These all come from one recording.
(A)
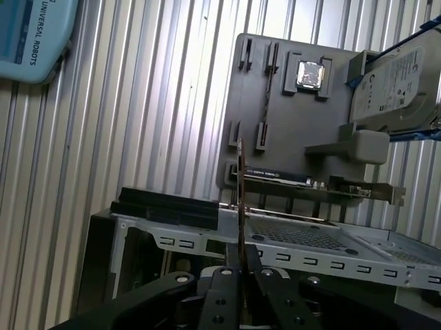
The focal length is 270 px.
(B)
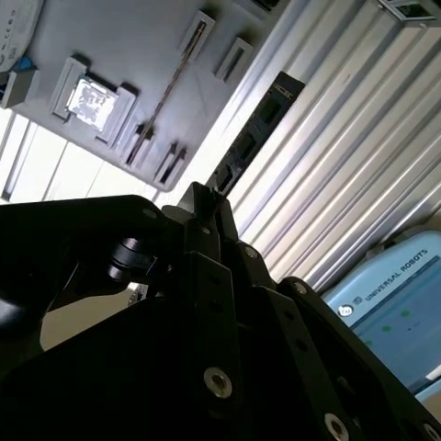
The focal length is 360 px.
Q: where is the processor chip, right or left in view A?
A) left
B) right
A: B
